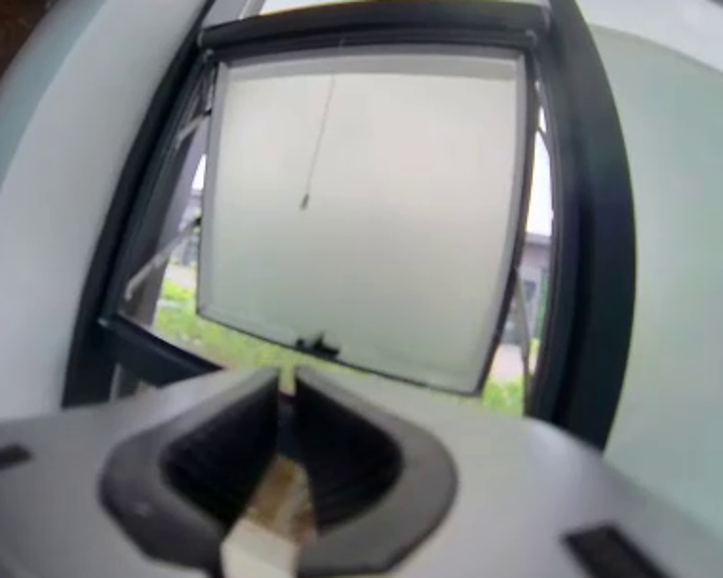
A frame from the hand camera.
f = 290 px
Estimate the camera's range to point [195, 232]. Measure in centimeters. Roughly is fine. The camera is 72cm from point [195, 232].
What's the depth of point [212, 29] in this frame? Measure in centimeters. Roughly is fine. Its depth is about 49cm.
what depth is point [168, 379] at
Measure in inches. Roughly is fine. The depth is 18in.
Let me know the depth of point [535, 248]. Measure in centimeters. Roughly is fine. That's 57cm.
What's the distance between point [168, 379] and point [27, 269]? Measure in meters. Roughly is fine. My estimate is 0.37m.
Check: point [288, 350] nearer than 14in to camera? no
